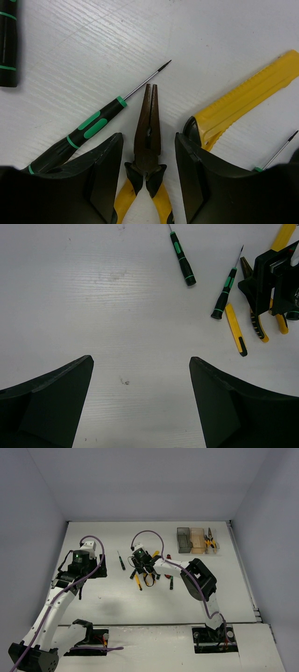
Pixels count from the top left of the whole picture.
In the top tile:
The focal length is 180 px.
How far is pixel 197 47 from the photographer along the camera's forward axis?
0.148m

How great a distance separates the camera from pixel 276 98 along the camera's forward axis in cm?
16.2

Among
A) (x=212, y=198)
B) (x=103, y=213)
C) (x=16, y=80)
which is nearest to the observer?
(x=212, y=198)

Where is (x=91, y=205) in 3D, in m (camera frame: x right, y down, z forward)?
(-0.023, 0.039, 0.075)

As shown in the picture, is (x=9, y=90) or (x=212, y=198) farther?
(x=9, y=90)

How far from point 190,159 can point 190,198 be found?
21 mm

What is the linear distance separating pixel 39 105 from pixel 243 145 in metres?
0.174

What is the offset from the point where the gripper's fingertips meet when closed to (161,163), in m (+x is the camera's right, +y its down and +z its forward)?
(0.012, 0.024, 0.009)

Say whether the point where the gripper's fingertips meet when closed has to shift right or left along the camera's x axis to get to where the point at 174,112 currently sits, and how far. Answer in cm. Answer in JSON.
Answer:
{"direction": "right", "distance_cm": 2.2}

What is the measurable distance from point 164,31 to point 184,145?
0.090 metres

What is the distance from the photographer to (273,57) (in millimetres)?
156

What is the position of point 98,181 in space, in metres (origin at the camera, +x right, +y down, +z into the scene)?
(-0.023, 0.032, 0.084)

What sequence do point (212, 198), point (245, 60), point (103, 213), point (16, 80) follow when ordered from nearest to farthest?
point (212, 198), point (103, 213), point (16, 80), point (245, 60)

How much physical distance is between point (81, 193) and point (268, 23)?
18.3 cm

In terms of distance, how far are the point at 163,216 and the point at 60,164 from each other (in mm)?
93

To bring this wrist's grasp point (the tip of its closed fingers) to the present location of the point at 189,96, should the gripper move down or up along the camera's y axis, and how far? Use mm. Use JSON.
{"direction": "up", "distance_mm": 33}

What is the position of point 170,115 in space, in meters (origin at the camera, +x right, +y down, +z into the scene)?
(0.019, 0.003, 0.153)

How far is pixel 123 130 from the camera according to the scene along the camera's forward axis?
0.493 ft

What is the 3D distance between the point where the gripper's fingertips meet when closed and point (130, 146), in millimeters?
18

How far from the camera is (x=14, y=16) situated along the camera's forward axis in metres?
0.125

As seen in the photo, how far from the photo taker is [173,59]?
147mm

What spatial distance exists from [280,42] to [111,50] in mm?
142

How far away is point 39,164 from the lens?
13.4 centimetres

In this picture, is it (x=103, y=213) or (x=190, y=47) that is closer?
(x=103, y=213)

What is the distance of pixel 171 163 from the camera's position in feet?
0.521

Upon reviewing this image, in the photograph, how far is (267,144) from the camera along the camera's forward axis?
0.548ft

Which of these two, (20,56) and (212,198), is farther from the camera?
(20,56)
